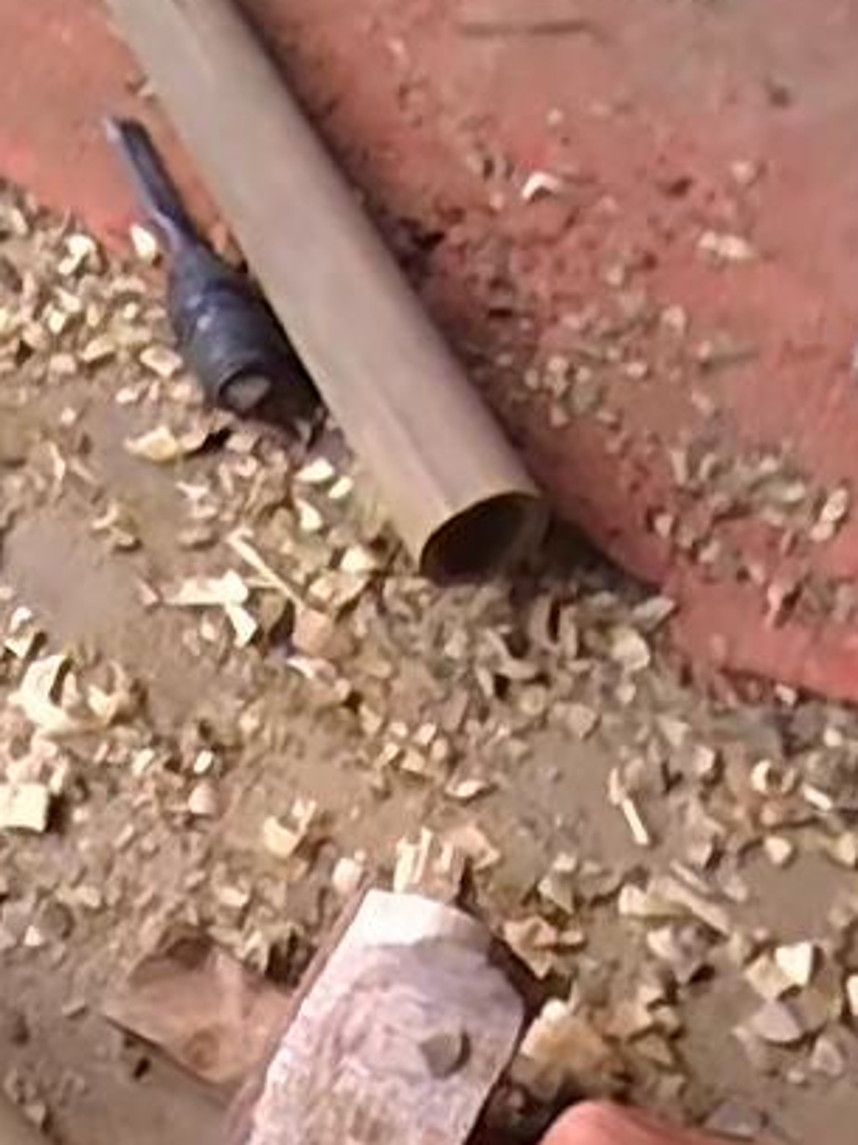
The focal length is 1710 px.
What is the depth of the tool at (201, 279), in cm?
81.7
